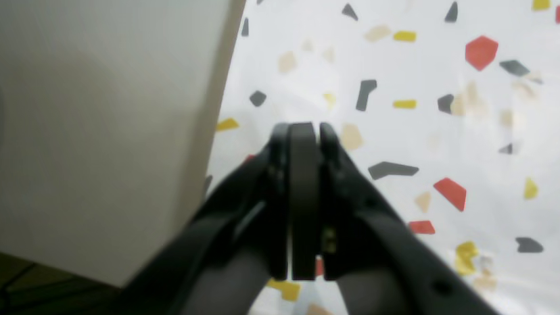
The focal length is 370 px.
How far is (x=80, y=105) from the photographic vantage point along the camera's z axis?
0.672ft

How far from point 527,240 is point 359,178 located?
0.090 m

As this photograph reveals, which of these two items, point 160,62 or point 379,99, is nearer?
point 379,99

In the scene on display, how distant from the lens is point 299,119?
0.532 ft

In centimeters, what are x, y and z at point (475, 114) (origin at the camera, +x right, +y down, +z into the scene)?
(8.1, -1.8, 14.8)

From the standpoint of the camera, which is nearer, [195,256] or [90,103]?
[195,256]

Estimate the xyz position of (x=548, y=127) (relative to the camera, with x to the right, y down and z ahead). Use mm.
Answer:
(107, -12, 140)

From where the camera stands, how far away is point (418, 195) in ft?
0.490

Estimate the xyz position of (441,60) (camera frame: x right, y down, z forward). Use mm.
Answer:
(69, -41, 155)

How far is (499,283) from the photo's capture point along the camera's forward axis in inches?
5.29

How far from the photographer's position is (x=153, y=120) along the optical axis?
19.1 cm

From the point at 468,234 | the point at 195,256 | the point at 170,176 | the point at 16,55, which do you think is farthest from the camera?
the point at 16,55

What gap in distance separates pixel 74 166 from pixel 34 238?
4.4 centimetres

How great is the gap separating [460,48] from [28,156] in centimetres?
22.7

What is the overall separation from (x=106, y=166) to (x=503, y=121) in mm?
188

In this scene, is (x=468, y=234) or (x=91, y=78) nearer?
(x=468, y=234)

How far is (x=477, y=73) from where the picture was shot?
0.150 meters

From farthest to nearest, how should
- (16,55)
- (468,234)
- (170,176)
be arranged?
(16,55), (170,176), (468,234)

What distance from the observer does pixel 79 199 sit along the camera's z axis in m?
0.197

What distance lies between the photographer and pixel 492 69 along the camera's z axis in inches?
5.85

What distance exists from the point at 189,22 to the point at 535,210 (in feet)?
0.592

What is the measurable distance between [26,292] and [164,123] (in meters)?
0.468

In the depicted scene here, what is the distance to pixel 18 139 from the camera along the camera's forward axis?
21.3 cm
